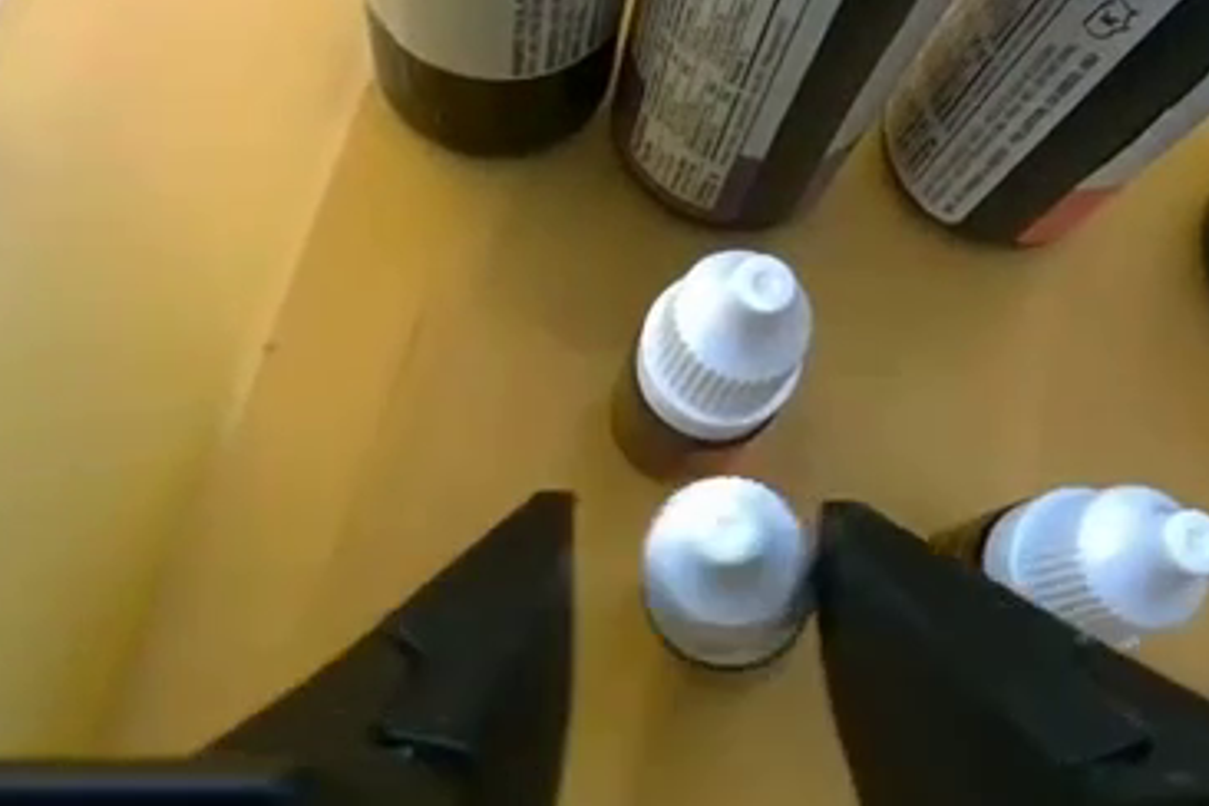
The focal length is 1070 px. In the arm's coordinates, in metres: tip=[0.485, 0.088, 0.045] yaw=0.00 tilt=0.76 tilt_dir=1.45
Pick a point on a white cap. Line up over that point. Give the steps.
White cap: pixel (725, 335)
Going straight down, the gripper lands at: (718, 552)
Gap right in the picture: about -0.001 m
Gap up in the picture: about 0.019 m
Picture right, in the arm's axes = (cos(yaw), sin(yaw)) = (cos(0.00), sin(0.00)) = (1.000, 0.000)
Picture up, in the arm's axes = (-sin(yaw), cos(yaw)) = (0.000, 1.000)
Move = gap right * picture right + gap up * picture up = -0.001 * (1.000, 0.000) + 0.019 * (0.000, 1.000) = (-0.001, 0.019) m
Goal = tip + move = (0.485, 0.088) + (-0.001, 0.019) = (0.484, 0.107) m
Distance to move = sqrt((-0.001)^2 + 0.019^2) = 0.019 m
Lined up before the move (within 0.02 m)? 0.019 < 0.02, so yes
